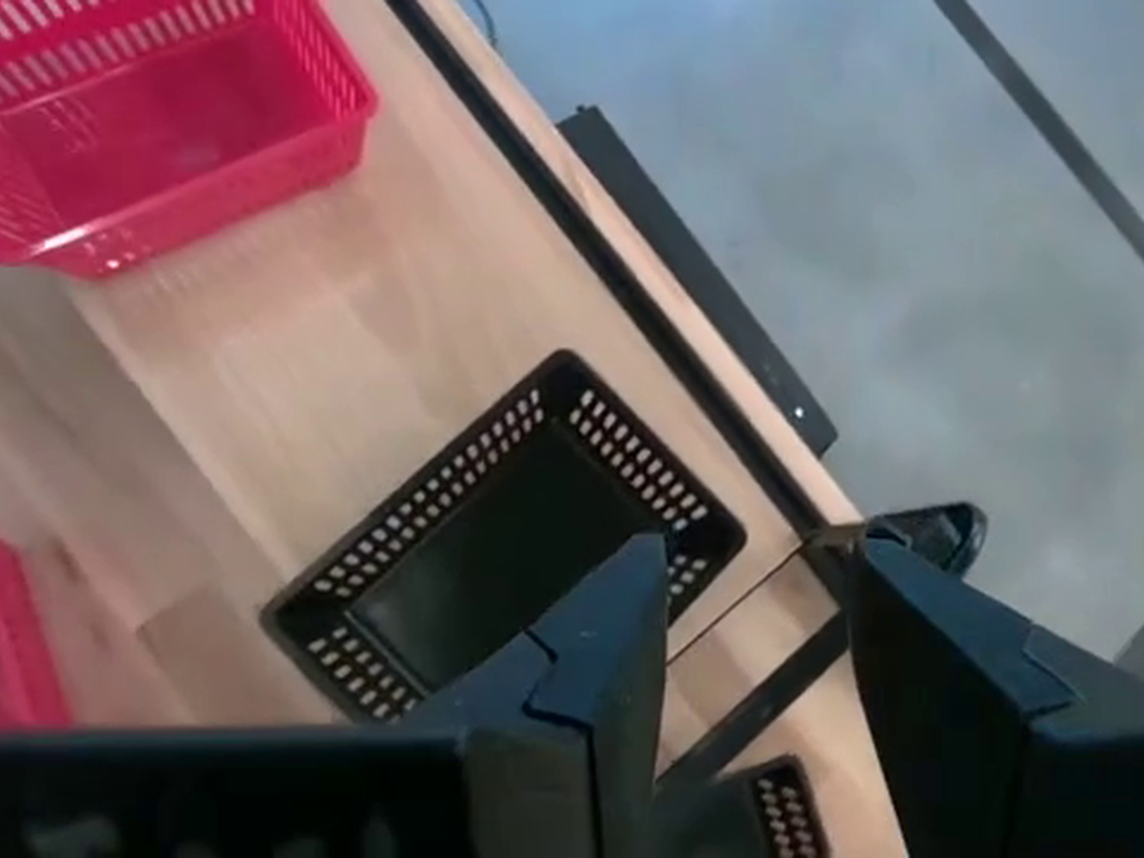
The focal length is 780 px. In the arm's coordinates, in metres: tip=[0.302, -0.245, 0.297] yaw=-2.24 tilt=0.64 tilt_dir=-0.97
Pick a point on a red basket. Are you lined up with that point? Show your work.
Red basket: pixel (127, 120)
Going straight down, the gripper lands at: (588, 607)
Error right in the image ≈ -0.221 m
Error up in the image ≈ 0.218 m
Image right, in the arm's axes = (cos(yaw), sin(yaw)) = (cos(-2.24), sin(-2.24)) = (-0.620, -0.784)
Image up, in the arm's axes = (-sin(yaw), cos(yaw)) = (0.784, -0.620)
Move = error right × image right + error up × image up = -0.221 × (-0.620, -0.784) + 0.218 × (0.784, -0.620) = (0.308, 0.038) m
New position = tip + move = (0.302, -0.245) + (0.308, 0.038) = (0.610, -0.207) m
Distance to move = √(0.308² + 0.038²) = 0.310 m
Lined up (within 0.02 m)? 0.310 ≥ 0.02, so no
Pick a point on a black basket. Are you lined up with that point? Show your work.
Black basket: pixel (556, 480)
Going straight down, the gripper lands at: (588, 607)
Error right in the image ≈ -0.017 m
Error up in the image ≈ 0.059 m
Image right, in the arm's axes = (cos(yaw), sin(yaw)) = (cos(-2.24), sin(-2.24)) = (-0.620, -0.784)
Image up, in the arm's axes = (-sin(yaw), cos(yaw)) = (0.784, -0.620)
Move = error right × image right + error up × image up = -0.017 × (-0.620, -0.784) + 0.059 × (0.784, -0.620) = (0.057, -0.023) m
New position = tip + move = (0.302, -0.245) + (0.057, -0.023) = (0.359, -0.268) m
Distance to move = √(0.057² + (-0.023)²) = 0.061 m
Lined up (within 0.02 m)? 0.061 ≥ 0.02, so no
